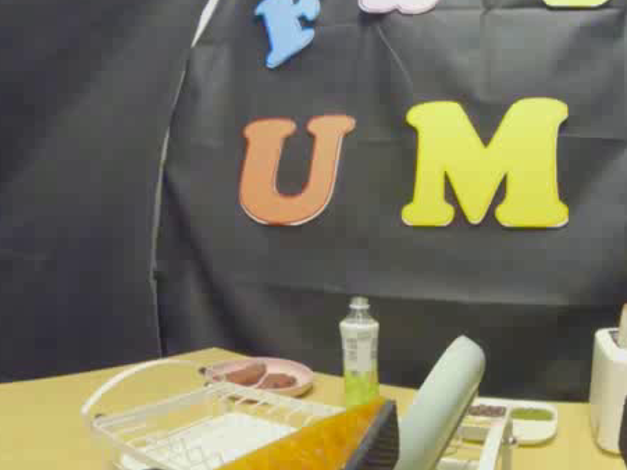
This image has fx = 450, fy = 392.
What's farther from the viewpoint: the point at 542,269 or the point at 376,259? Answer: I'd go with the point at 376,259.
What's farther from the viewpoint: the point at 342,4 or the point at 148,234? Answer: I'd go with the point at 148,234.
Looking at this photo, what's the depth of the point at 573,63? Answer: About 786 mm.
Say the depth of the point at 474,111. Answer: It's roughly 892 mm from the lens.
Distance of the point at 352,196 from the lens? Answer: Close to 1015 mm.
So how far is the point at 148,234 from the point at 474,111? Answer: About 994 mm, straight-line.
